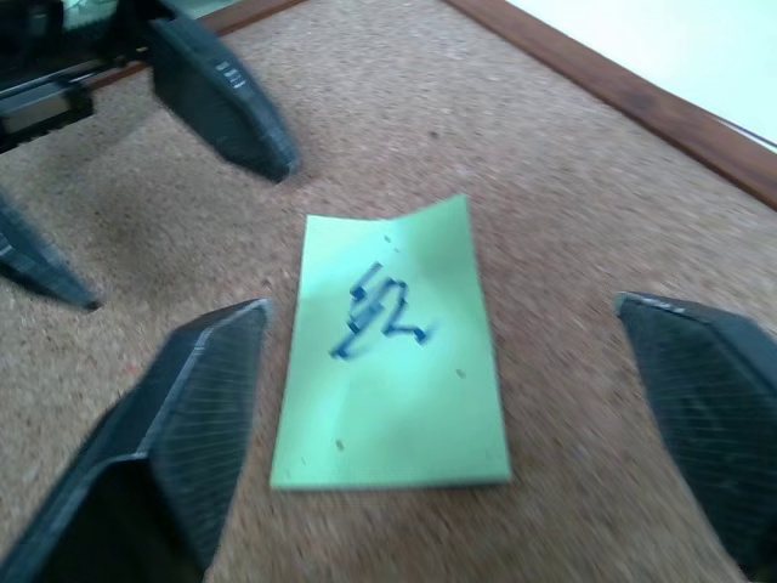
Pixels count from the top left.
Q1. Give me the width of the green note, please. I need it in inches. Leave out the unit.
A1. 2.1

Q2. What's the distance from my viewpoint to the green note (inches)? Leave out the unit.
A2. 4.6

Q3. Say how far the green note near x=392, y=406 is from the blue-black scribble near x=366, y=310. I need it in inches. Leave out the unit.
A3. 1.1

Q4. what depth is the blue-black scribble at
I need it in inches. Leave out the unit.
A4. 5.2

